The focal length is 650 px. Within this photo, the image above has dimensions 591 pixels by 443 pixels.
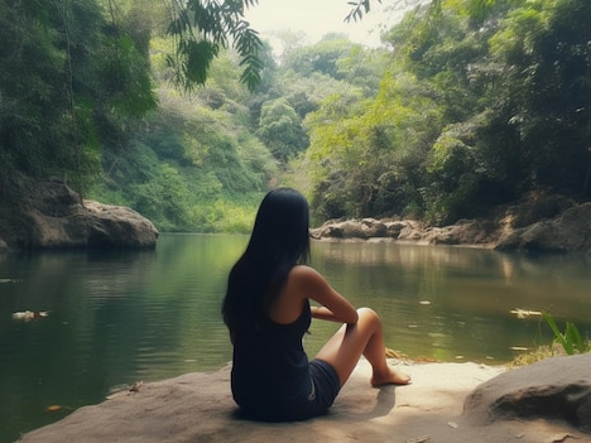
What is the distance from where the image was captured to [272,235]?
271cm

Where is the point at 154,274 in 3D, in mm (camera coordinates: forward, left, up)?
(11171, 2441, -919)

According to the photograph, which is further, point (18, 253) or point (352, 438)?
point (18, 253)

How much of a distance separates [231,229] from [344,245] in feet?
64.1

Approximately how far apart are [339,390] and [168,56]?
187 centimetres

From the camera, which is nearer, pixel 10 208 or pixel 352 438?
pixel 352 438

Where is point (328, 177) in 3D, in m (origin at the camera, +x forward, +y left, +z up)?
(32.53, -1.68, 2.22)

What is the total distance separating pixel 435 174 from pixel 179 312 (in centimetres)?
1980

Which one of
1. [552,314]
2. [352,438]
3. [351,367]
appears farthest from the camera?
[552,314]

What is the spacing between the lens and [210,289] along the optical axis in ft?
30.8

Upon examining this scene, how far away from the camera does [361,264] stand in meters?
13.9

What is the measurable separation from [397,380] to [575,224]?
16884mm

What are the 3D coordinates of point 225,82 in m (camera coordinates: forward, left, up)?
(44.19, 4.80, 9.51)

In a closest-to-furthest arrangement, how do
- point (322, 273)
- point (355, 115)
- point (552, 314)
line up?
1. point (552, 314)
2. point (322, 273)
3. point (355, 115)

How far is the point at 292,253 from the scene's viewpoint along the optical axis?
2.75 m

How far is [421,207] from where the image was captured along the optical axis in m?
27.1

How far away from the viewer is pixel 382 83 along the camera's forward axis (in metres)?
26.8

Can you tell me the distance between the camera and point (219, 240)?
2771 cm

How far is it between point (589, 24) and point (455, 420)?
62.3ft

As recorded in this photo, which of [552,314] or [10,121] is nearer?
[552,314]

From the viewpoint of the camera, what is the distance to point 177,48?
3195 millimetres

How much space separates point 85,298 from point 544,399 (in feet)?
21.6

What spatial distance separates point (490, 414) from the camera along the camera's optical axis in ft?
8.62
